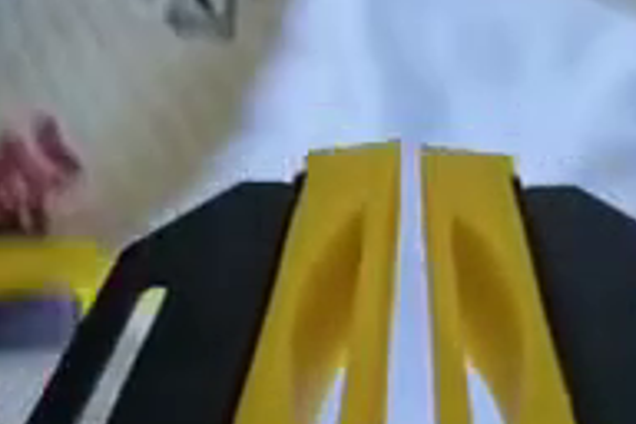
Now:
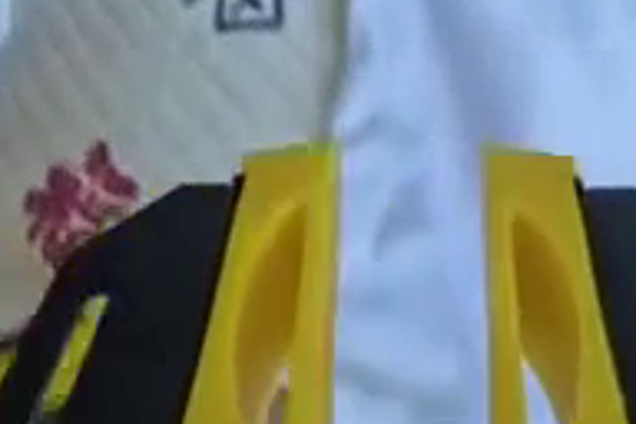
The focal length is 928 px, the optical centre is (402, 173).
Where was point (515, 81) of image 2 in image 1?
[434, 116]
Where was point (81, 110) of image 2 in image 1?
[33, 83]
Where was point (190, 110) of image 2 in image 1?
[135, 102]
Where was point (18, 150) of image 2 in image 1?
out of view
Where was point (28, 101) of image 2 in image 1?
out of view
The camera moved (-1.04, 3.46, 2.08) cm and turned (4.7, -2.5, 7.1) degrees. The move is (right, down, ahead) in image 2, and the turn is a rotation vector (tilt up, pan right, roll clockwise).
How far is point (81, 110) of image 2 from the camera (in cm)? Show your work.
Same point in image 1: (33, 83)
Lens distortion: too large to triangulate
Depth ~ 33.9 cm
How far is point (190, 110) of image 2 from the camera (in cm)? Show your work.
Same point in image 1: (135, 102)
Lens distortion: too large to triangulate
Depth ~ 32.3 cm
